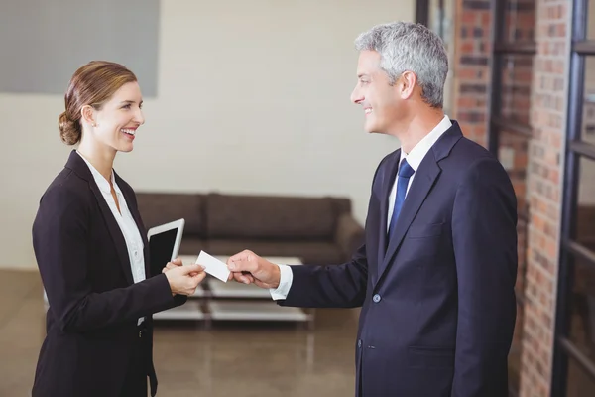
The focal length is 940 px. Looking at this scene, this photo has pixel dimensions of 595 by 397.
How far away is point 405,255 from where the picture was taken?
100 inches

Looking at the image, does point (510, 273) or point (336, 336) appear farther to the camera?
point (336, 336)

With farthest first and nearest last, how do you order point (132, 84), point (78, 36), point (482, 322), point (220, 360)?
point (78, 36) > point (220, 360) > point (132, 84) > point (482, 322)

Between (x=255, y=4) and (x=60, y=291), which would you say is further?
(x=255, y=4)

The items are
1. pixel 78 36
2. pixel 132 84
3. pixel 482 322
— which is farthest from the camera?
pixel 78 36

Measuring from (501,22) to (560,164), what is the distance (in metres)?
1.65

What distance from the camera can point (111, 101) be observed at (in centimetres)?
290

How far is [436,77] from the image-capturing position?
2605mm

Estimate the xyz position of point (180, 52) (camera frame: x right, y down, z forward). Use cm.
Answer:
(-106, -133, 858)

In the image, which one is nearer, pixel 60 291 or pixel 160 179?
pixel 60 291

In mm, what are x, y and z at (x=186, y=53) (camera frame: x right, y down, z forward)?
(-1007, -1323, 8586)

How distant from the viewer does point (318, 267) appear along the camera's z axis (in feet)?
10.1

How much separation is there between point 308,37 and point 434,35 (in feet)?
20.1

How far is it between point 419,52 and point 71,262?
3.69 ft

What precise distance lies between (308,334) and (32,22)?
12.4 ft

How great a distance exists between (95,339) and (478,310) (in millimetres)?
1123

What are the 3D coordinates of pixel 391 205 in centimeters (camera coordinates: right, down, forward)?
(27, 2, 274)

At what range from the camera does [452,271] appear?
2.50 metres

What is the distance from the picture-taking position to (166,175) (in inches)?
343

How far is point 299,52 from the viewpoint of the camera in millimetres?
8672

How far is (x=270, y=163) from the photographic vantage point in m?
8.75

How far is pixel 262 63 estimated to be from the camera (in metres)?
8.64

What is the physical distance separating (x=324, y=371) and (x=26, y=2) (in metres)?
4.41
